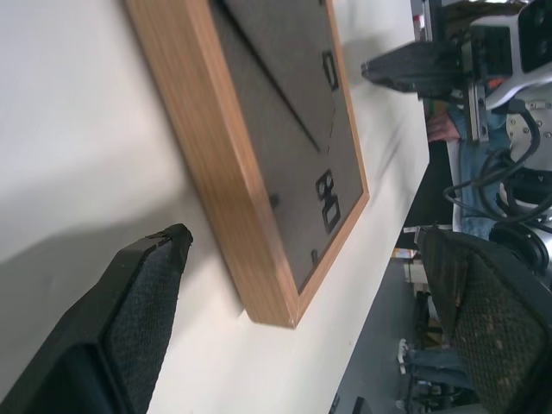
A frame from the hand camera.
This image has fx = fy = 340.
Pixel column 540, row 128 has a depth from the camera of 0.27 meters.
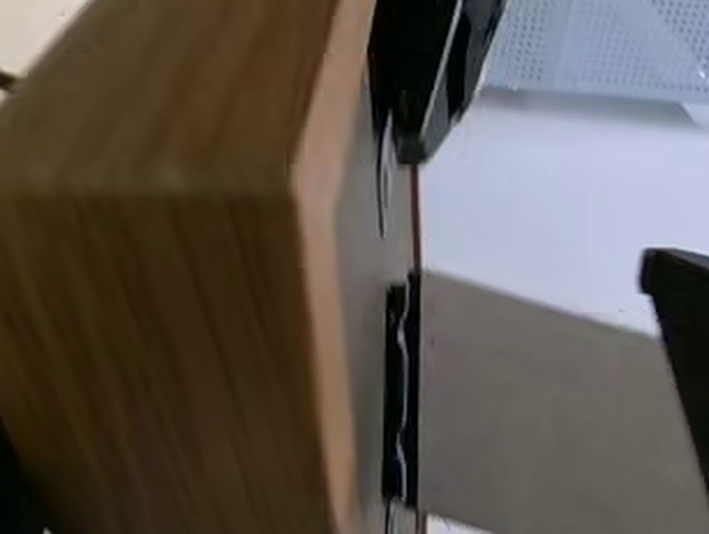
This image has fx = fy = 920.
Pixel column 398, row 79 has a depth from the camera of 0.12 meters.
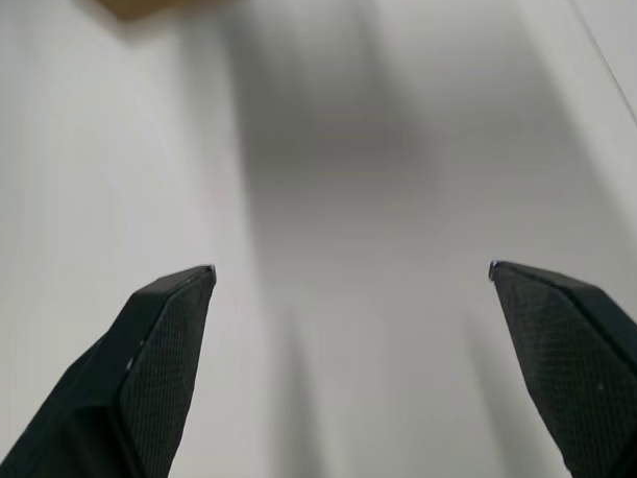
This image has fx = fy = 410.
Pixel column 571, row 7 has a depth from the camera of 0.24 meters.
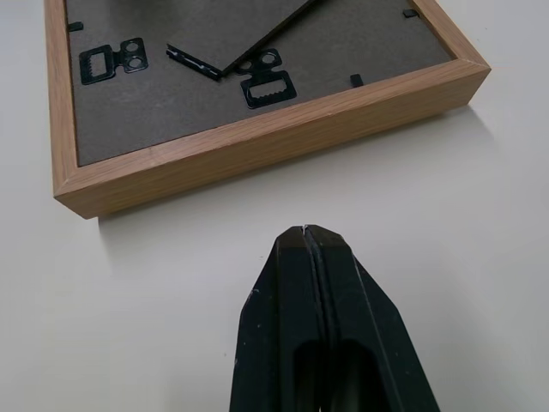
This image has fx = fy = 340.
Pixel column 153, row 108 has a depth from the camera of 0.14 meters.
